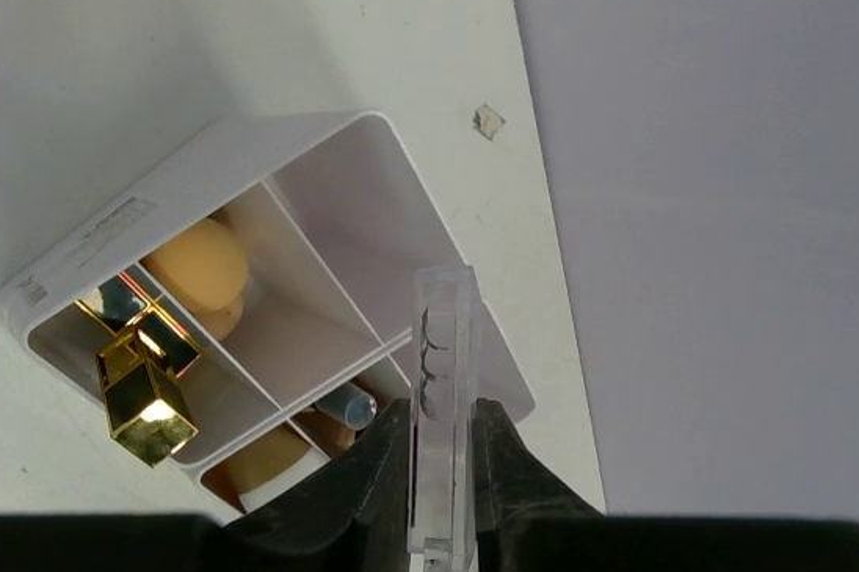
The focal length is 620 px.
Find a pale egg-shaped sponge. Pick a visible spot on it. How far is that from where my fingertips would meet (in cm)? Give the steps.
Where the fingertips would meet: pixel (445, 406), depth ≈ 14.9 cm
Pale egg-shaped sponge: pixel (202, 268), depth ≈ 25.3 cm
Ahead = object depth - fingertip depth = 25.3 - 14.9 = 10.4 cm
Right of the fingertips ≈ -10.4 cm
Down from the fingertips ≈ -4.5 cm
Straight-line distance = sqrt(ahead^2 + right^2 + down^2) = sqrt(10.4^2 + (-10.4)^2 + (-4.5)^2) = 15.4 cm
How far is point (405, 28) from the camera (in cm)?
38.0
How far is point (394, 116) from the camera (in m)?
0.392
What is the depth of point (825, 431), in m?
0.460
